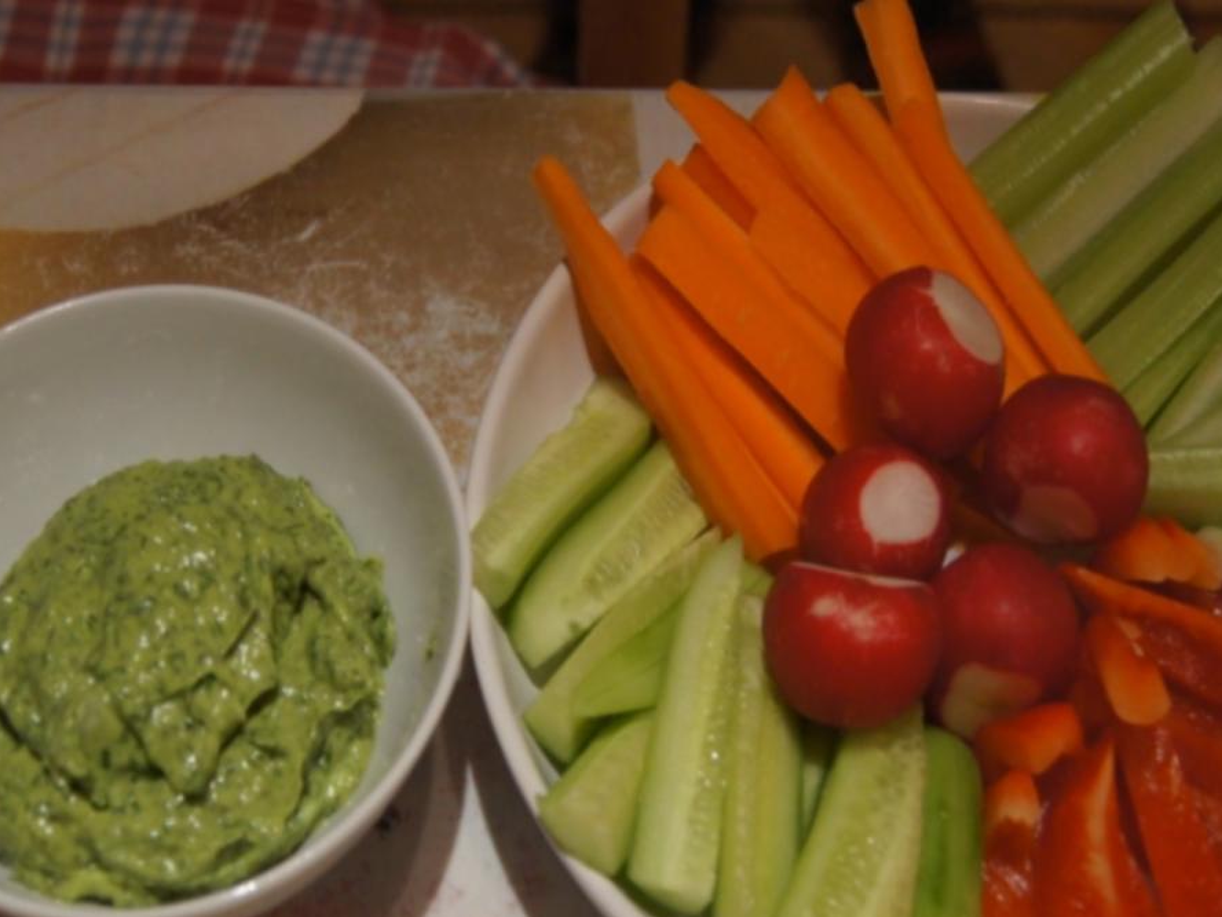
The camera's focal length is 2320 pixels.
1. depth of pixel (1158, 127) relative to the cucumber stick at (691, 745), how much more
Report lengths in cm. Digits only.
8.1
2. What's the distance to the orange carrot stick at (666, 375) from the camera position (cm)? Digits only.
49.3
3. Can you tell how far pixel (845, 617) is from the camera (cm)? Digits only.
44.8
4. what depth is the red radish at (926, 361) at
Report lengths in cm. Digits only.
47.2
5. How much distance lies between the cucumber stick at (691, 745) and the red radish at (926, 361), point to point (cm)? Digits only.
9.2
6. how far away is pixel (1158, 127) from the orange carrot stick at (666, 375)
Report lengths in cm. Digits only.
13.8
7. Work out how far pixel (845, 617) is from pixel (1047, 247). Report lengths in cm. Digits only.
13.0
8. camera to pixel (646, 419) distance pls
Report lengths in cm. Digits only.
50.7
